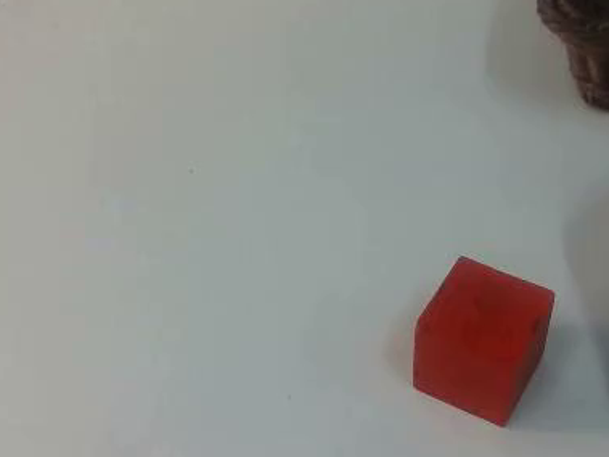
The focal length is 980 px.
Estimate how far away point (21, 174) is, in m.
0.579
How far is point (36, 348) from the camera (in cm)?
49.6
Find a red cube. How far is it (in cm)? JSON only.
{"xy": [484, 340], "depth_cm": 43.4}
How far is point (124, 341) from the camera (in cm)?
49.8
